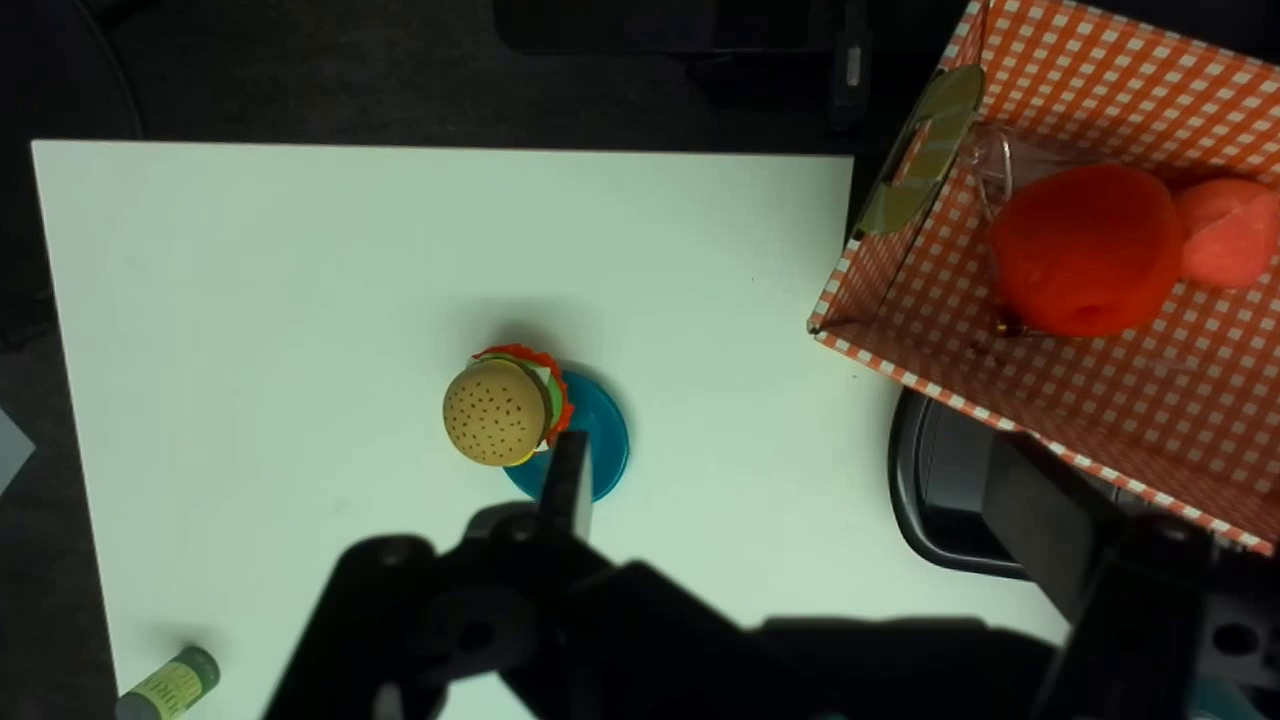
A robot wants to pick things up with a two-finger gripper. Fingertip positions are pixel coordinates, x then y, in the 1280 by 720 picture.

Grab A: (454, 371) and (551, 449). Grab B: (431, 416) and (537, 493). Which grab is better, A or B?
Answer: A

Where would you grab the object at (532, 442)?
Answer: [[457, 366], [551, 450]]

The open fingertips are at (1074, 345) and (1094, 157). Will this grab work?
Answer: Yes

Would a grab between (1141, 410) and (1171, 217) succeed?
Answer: No

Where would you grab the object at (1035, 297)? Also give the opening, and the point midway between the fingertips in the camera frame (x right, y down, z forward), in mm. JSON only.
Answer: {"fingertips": [[1039, 168], [1119, 343]], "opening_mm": 90, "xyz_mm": [205, -51, 346]}

